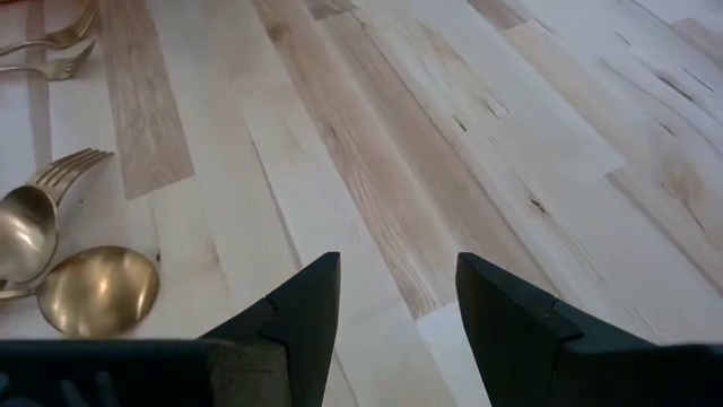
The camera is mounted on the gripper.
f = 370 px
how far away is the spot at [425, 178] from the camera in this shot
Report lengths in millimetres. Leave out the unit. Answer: 239
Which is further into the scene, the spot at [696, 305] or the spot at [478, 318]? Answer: spot at [696, 305]
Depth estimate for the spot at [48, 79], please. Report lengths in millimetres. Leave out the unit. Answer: 296
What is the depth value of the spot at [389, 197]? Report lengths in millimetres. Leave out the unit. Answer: 233
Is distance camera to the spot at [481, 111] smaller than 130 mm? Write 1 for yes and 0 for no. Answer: 0
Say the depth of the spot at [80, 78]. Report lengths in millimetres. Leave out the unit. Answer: 296
